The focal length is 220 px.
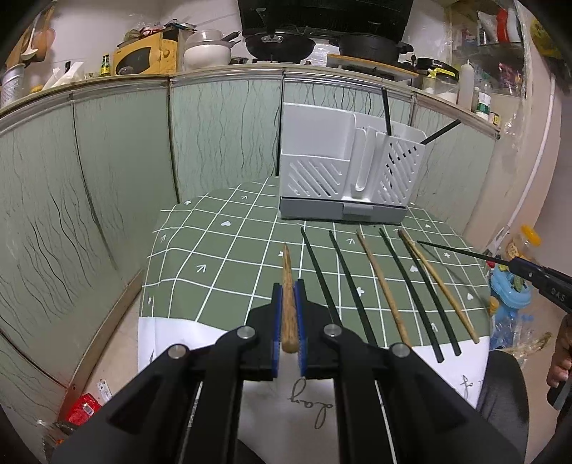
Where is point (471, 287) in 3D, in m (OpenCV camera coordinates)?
(0.299, 0.081, 0.254)

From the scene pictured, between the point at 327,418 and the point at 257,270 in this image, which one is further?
the point at 257,270

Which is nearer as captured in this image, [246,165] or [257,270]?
[257,270]

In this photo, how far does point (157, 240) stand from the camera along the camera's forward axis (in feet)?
1.031

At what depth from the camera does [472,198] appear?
0.683m

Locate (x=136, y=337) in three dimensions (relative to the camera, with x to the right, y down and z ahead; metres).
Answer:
(-0.510, 0.339, 0.562)

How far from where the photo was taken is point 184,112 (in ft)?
2.223

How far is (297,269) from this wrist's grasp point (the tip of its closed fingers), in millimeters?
142

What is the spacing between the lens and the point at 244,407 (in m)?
0.133

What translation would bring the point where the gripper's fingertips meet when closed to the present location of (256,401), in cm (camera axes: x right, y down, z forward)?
(-2.3, 9.5, 0.7)

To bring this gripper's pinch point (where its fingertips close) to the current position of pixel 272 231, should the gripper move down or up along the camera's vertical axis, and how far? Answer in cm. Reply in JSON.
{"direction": "up", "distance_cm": 4.3}

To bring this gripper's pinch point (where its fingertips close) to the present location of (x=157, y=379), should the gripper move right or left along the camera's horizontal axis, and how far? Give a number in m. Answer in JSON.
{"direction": "left", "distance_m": 0.041}

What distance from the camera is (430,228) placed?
39.4 cm

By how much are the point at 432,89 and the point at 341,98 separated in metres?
0.426

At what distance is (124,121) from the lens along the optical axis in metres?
0.475

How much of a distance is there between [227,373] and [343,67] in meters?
1.123

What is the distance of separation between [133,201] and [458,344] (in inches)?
35.11

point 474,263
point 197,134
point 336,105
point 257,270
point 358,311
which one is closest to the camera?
point 358,311

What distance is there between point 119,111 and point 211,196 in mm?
469

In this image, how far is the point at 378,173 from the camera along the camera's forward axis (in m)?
0.324

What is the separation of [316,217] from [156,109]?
73.0 cm

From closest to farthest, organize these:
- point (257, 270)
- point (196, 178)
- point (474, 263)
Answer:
point (257, 270) < point (474, 263) < point (196, 178)

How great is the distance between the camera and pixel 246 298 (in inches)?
9.08

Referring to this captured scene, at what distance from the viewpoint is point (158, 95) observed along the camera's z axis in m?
0.585

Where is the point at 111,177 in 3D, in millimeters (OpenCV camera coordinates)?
(-526, -180, 488)

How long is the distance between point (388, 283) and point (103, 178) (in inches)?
28.69
